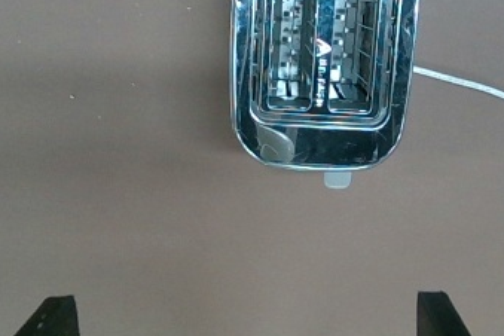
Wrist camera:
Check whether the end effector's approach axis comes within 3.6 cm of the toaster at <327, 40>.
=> no
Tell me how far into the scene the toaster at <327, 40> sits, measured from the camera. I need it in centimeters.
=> 48.6 cm
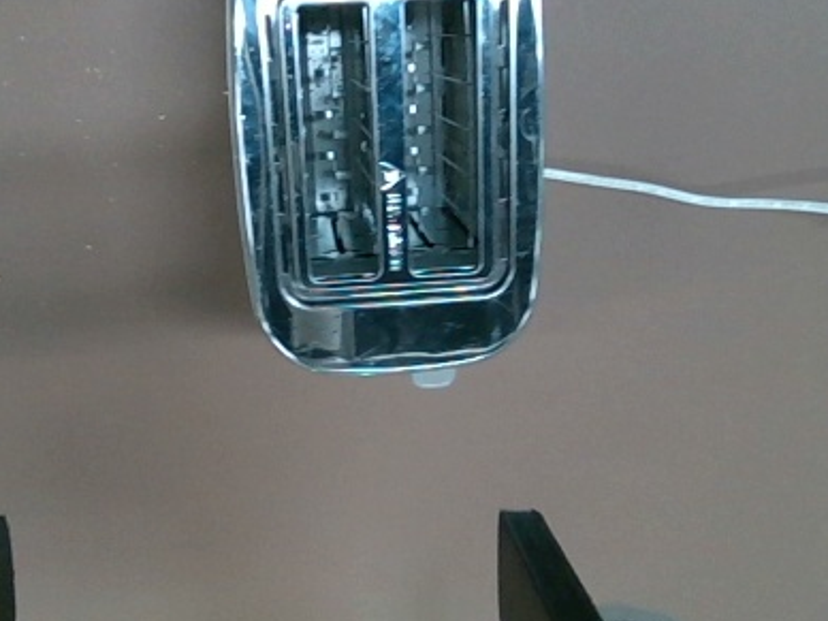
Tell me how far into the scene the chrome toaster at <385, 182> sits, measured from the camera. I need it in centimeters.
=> 41.7 cm
